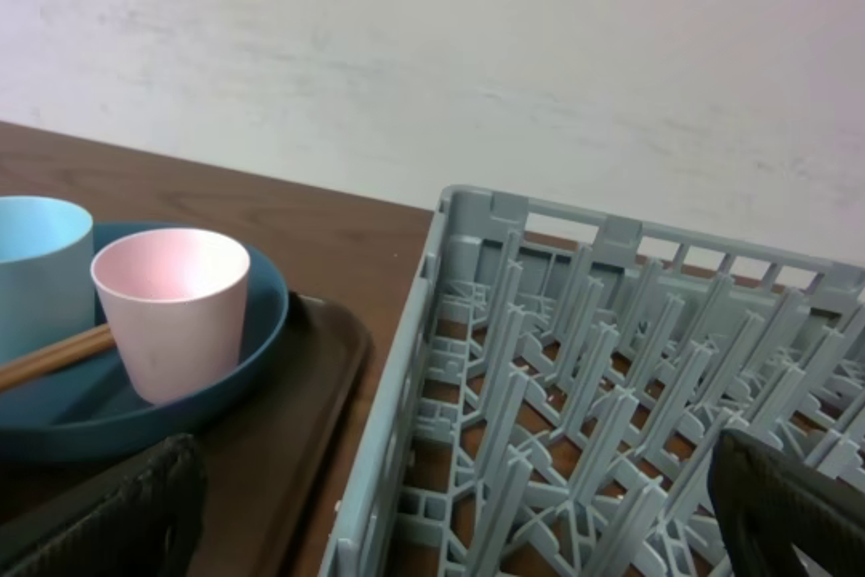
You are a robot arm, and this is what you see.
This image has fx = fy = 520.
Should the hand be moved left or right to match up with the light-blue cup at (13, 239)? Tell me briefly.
Left.
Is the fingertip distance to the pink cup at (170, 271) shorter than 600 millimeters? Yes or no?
Yes
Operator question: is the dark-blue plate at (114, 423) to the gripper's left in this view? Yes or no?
Yes
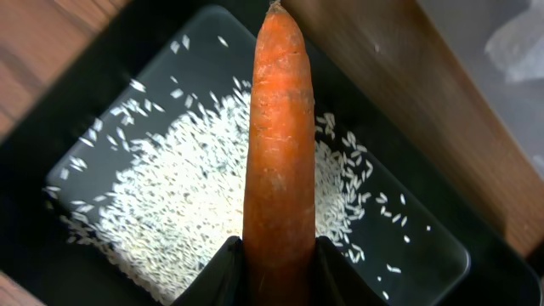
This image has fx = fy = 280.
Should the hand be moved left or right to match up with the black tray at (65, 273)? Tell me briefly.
Left.
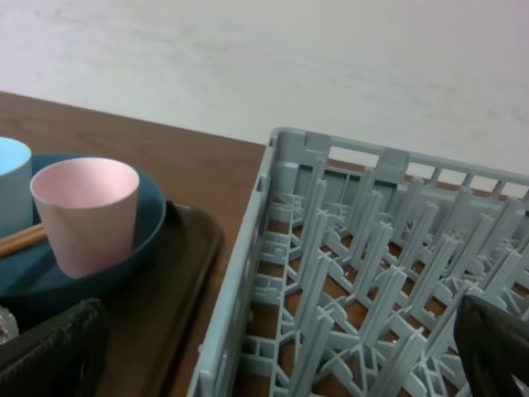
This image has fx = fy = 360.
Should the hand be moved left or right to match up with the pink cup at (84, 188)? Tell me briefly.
Left.
